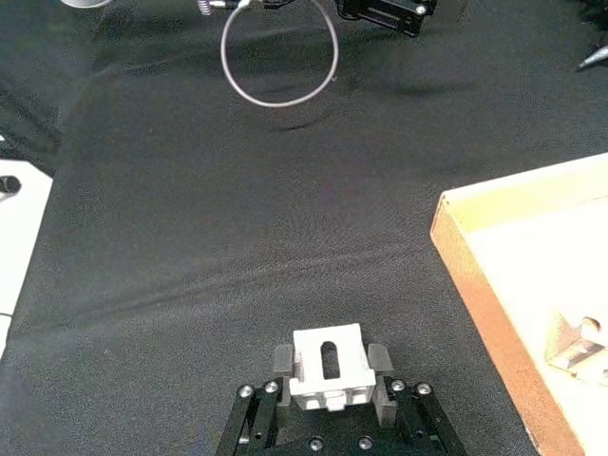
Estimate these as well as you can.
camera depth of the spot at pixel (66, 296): 0.233 metres
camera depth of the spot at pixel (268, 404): 0.130 metres
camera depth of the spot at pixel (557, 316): 0.198 metres
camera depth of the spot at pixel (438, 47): 0.350 metres
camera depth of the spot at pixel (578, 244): 0.222 metres
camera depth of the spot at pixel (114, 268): 0.241 metres
